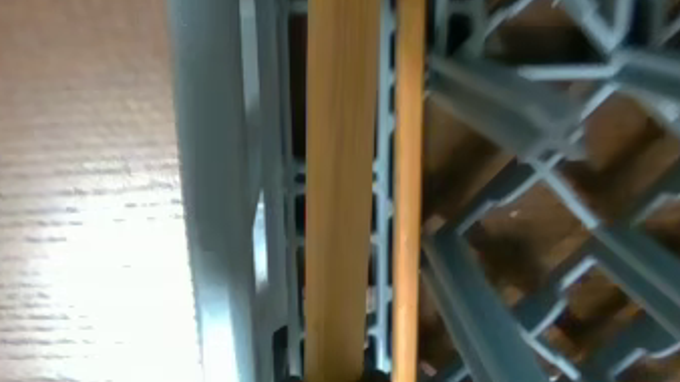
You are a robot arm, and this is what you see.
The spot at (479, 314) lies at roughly 15 cm from the camera.
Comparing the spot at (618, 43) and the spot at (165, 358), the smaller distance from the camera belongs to the spot at (618, 43).
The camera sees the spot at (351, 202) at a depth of 8 cm.
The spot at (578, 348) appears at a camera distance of 22 cm.
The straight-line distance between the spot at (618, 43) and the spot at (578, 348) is 10 cm.
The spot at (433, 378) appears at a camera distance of 21 cm.
